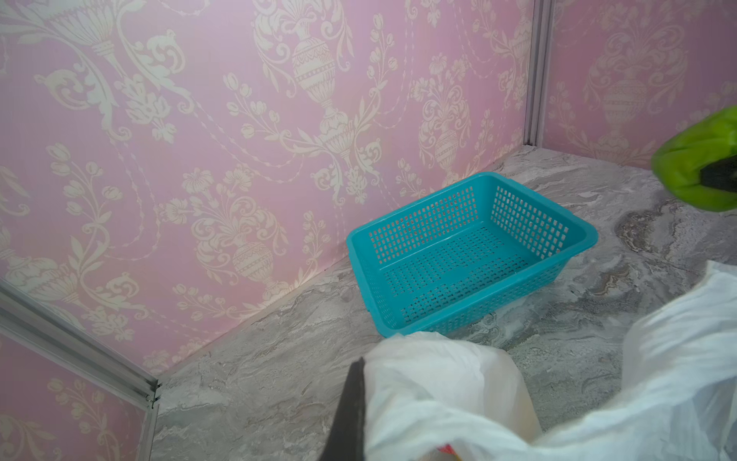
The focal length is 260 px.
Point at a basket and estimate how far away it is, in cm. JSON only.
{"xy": [482, 242], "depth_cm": 57.6}
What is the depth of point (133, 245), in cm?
47.0
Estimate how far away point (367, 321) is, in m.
0.51
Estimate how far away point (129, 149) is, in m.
0.42
